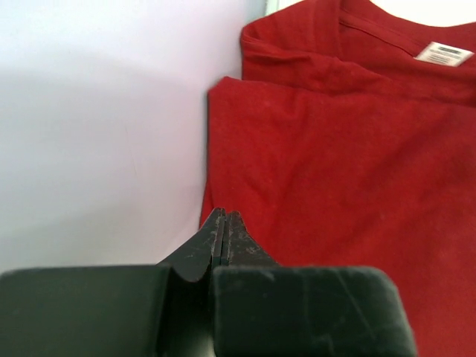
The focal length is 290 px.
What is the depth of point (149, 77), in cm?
15.0
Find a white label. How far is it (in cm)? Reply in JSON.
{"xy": [444, 53], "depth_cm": 20.6}
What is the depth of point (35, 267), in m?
0.113
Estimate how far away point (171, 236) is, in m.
0.201
